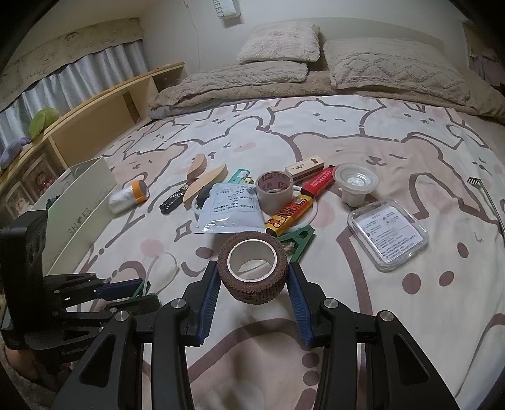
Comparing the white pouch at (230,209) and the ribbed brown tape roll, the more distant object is the white pouch.
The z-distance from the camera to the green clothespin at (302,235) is 18.5 cm.
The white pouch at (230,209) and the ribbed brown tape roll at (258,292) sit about 10.9 cm from each other.
